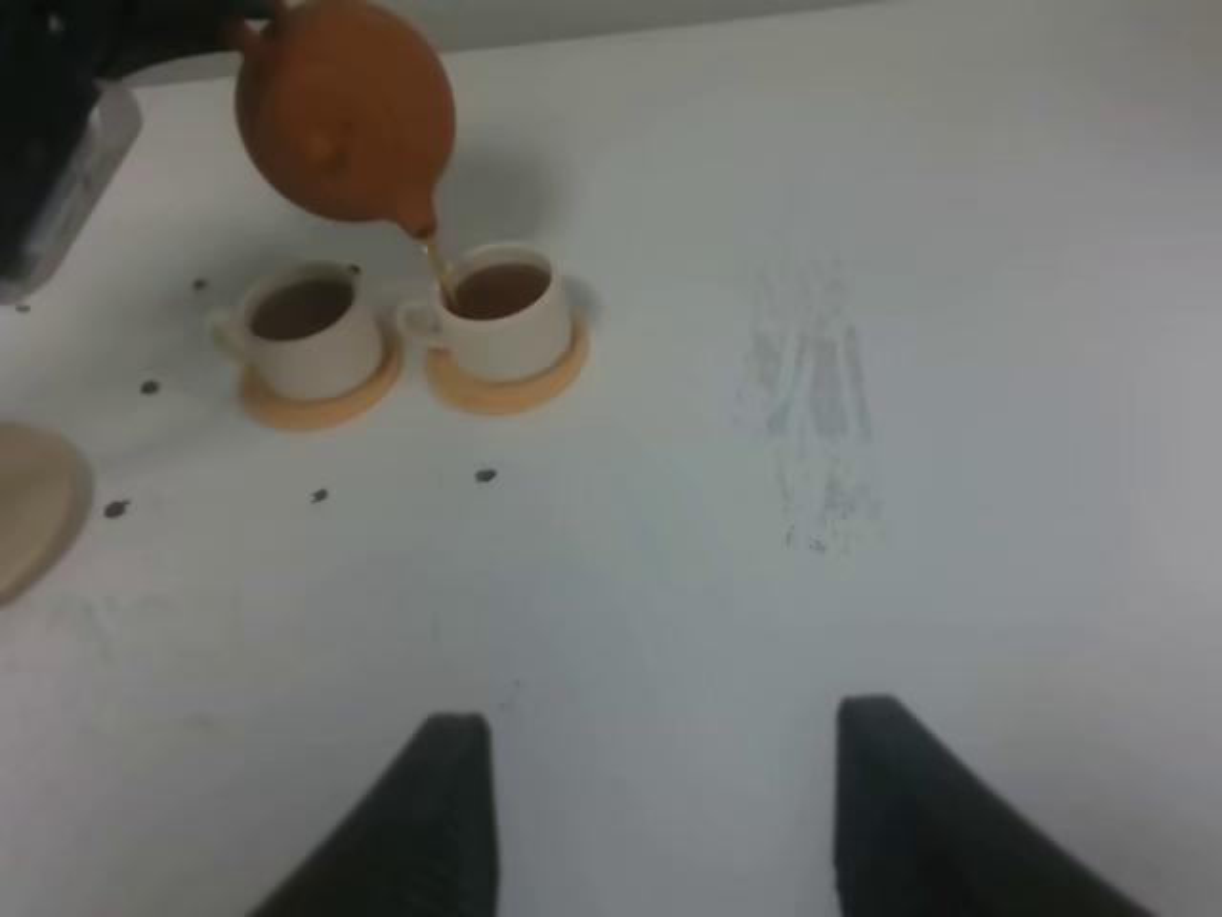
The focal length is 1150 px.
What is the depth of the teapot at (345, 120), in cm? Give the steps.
Real span ≈ 7.8 cm
Edge pixels: (237, 120), (455, 120)
Span in pixels = 455 - 237 = 218 px
Depth = focal length * real span / span in pixels = 1150 * 7.8 / 218 = 41.1 cm
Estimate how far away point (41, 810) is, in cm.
40.3
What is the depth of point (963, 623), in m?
0.401
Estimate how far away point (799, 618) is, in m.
0.412
